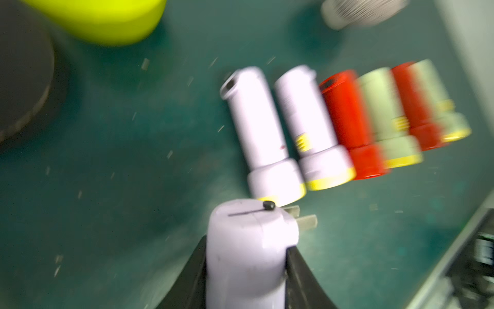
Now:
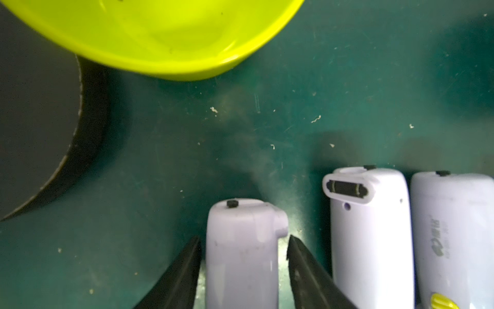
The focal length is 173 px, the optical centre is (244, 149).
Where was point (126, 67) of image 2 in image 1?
[82, 18]
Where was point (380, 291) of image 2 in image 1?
[257, 129]
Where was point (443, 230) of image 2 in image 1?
[290, 98]
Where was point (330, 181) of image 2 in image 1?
[223, 88]
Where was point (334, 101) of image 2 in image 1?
[219, 51]
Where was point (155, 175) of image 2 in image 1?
[109, 110]
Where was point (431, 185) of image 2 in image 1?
[279, 82]
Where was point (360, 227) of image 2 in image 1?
[241, 102]
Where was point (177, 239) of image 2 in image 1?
[136, 149]
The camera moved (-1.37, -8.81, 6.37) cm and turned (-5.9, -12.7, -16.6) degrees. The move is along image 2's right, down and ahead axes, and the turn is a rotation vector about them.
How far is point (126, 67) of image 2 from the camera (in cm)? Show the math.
Same point in image 1: (82, 18)
Lens distortion: small, but non-square pixels can throw off triangulation
Estimated depth ≈ 5.2 cm
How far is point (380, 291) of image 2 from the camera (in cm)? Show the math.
Same point in image 1: (257, 129)
Lens distortion: small, but non-square pixels can throw off triangulation
Estimated depth ≈ 8.4 cm
